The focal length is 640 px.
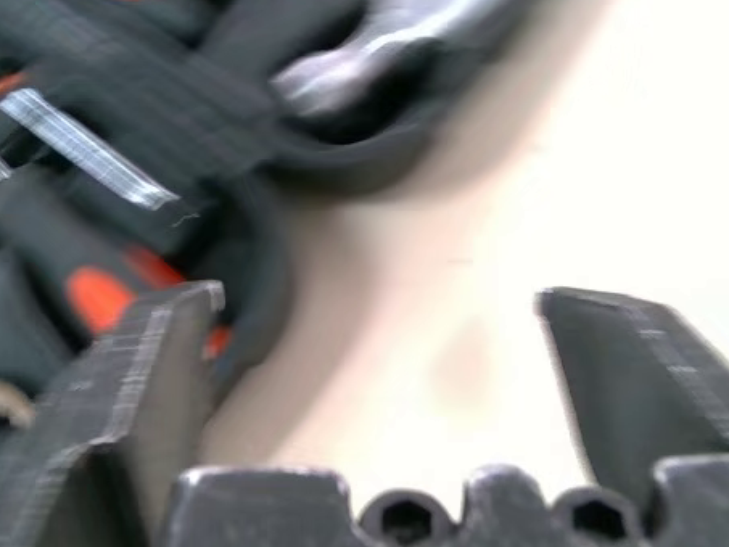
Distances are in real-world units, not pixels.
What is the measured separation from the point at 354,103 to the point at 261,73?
0.093ft

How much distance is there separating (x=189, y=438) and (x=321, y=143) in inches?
3.88

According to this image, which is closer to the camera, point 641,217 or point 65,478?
point 65,478

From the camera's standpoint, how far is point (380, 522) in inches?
2.34

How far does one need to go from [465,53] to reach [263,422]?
0.346 ft

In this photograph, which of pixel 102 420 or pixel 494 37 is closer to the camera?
pixel 102 420

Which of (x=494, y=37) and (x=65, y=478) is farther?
(x=494, y=37)

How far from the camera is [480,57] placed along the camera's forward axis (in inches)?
7.12

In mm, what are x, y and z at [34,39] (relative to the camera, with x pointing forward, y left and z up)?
(197, 104, 74)

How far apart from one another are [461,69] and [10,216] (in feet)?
0.42

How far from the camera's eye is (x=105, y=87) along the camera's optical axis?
0.18m

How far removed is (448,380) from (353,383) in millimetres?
23

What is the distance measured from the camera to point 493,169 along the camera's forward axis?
0.553ft

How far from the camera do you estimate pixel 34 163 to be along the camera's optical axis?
0.18 meters

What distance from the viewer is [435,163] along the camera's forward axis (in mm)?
173

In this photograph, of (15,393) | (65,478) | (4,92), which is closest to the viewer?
(65,478)

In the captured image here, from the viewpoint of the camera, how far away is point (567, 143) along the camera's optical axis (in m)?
0.17

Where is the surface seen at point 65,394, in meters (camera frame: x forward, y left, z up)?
(0.066, 0.032, -0.013)

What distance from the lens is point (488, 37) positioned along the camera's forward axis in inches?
6.44

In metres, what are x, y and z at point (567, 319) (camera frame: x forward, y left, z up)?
(0.100, -0.031, -0.007)

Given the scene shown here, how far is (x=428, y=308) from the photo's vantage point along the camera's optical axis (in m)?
0.16

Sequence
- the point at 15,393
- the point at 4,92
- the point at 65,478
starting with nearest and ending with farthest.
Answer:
the point at 65,478, the point at 15,393, the point at 4,92

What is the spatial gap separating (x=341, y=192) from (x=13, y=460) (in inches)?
4.89
